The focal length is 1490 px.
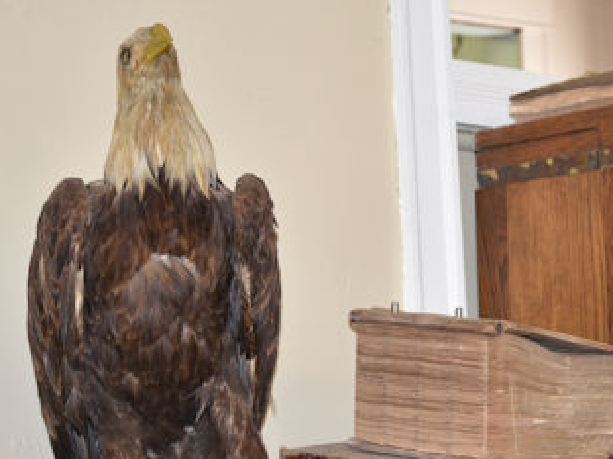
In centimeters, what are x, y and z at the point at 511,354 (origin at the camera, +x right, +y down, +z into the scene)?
(25, 15, 181)

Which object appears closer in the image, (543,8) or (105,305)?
(105,305)

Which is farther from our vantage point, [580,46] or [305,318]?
[580,46]

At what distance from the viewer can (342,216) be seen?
7.52 ft

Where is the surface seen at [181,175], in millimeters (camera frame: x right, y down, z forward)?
(-141, -62, 1709)

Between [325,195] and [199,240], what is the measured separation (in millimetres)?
595

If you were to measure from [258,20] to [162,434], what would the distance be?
0.75 metres

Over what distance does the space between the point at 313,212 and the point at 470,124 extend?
47cm

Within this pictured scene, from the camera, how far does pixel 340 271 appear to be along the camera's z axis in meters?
2.27

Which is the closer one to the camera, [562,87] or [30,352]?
[30,352]

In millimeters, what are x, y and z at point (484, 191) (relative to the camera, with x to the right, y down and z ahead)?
(297, -64, 2474)

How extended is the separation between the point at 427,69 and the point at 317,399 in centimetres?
57

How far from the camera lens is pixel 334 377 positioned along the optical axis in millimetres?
2243

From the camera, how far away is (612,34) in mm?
3226

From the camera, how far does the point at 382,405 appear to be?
1.95 meters

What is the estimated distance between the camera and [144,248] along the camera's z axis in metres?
1.68

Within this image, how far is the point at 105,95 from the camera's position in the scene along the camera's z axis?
2.08 meters

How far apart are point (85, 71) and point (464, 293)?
0.73 meters

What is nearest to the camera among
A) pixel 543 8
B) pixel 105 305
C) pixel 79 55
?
pixel 105 305

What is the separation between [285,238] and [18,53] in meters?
0.48

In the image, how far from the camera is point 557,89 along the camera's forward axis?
2.42m

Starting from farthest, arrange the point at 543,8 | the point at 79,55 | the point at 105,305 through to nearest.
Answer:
the point at 543,8 → the point at 79,55 → the point at 105,305

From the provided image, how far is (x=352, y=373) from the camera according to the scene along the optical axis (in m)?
2.26
